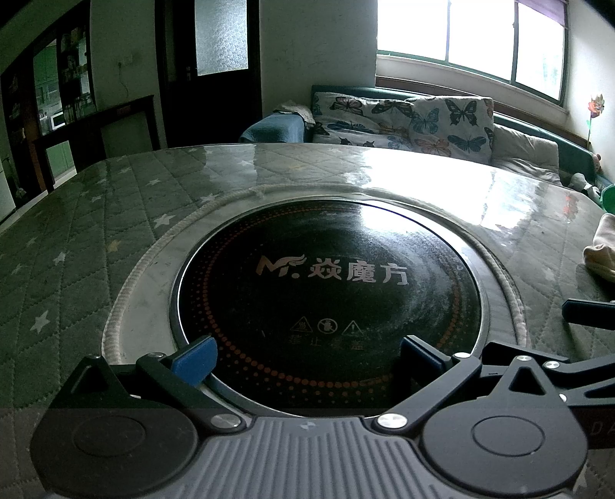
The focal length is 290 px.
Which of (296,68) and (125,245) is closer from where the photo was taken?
(125,245)

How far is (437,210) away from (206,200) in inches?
9.97

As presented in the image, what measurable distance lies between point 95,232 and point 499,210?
48.0cm

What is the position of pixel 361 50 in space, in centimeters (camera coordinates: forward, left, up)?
(145.8, -34.9, 145.5)

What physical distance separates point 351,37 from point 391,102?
583 mm

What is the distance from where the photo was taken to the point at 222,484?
0.120ft

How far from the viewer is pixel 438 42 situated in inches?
68.23

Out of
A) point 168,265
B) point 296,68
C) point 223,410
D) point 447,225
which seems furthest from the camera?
point 296,68

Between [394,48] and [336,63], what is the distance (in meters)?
0.88

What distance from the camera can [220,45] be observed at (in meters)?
1.80

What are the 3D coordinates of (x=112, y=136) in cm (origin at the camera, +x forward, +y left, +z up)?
(195.5, 182.9, 122.8)

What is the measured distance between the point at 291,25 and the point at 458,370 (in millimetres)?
2111

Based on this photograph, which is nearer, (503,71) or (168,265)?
(168,265)

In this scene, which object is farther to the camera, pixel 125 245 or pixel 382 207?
pixel 382 207

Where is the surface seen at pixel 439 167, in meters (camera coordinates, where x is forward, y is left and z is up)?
(0.398, -0.207, 0.160)

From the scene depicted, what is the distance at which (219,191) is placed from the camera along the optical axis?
1.024 ft

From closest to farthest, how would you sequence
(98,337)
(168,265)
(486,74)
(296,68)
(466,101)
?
(98,337) → (168,265) → (466,101) → (296,68) → (486,74)

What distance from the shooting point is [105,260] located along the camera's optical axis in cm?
21.3

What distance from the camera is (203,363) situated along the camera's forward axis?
0.12m

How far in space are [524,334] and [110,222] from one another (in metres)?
0.41

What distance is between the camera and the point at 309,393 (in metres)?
0.13

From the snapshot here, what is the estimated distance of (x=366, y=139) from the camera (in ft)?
4.78

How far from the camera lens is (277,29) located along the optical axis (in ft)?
4.60
